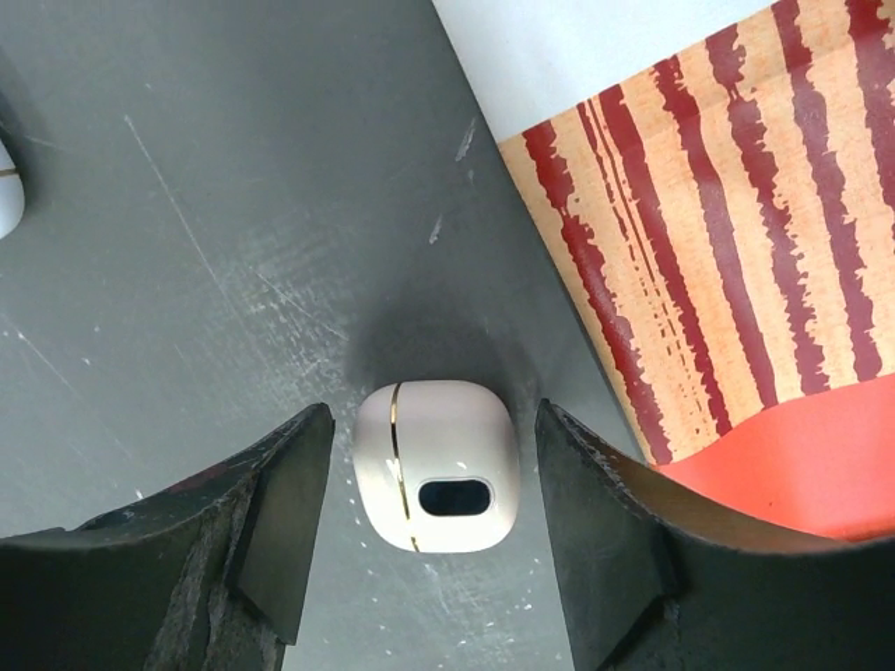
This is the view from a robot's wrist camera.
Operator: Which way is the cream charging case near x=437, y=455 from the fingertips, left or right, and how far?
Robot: 0.1 centimeters to the right
